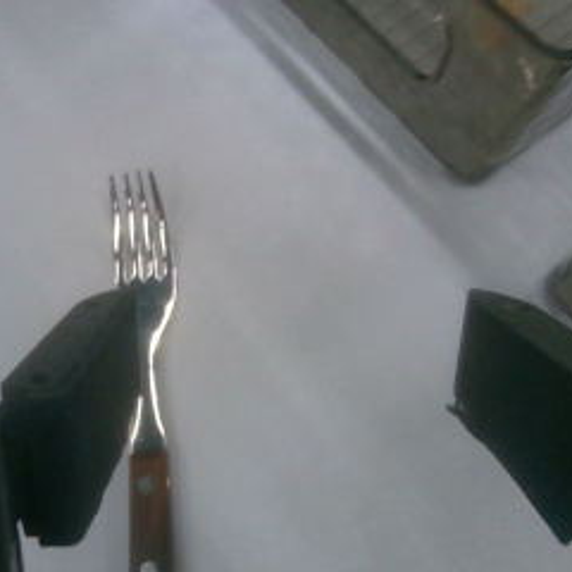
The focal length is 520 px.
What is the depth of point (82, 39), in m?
0.245
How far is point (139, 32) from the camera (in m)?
0.244
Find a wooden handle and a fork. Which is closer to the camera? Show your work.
Wooden handle: at (148, 463), depth ~ 18.1 cm
Fork: at (141, 256), depth ~ 21.2 cm
Compare the depths: 18.1 < 21.2
Answer: wooden handle
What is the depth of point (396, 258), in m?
0.207
